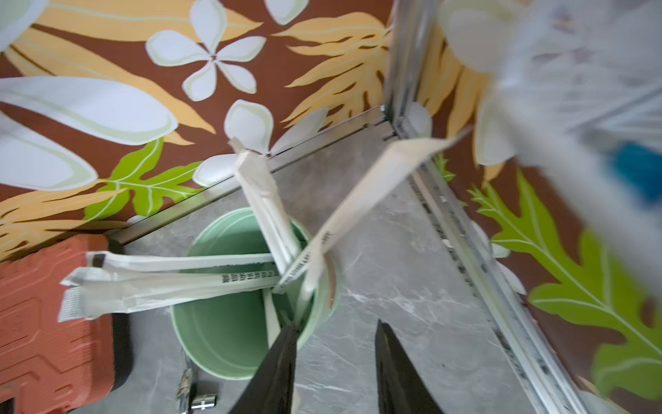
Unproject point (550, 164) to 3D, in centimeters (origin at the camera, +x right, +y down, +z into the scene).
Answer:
(18.3, -3.3, 19.3)

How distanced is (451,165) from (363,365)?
10.82 inches

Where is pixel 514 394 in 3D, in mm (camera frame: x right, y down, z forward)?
(196, 186, 245)

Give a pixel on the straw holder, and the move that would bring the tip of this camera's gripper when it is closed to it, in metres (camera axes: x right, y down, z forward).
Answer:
(214, 329), offset (-0.090, 0.038, 0.084)

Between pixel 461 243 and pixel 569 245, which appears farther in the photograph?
pixel 461 243

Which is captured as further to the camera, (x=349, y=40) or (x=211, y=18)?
(x=349, y=40)

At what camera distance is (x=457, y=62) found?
248 mm

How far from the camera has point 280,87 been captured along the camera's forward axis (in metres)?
0.28

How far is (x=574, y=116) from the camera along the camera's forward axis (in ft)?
0.53

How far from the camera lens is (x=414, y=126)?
0.39m

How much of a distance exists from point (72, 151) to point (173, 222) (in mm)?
146

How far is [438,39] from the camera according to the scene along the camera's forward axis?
10.30 inches

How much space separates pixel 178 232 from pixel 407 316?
0.34 m

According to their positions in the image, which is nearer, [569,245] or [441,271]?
[569,245]

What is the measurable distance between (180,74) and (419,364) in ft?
1.25

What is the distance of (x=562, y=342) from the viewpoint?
0.26m

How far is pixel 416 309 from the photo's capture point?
0.28m

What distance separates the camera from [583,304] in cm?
21.6
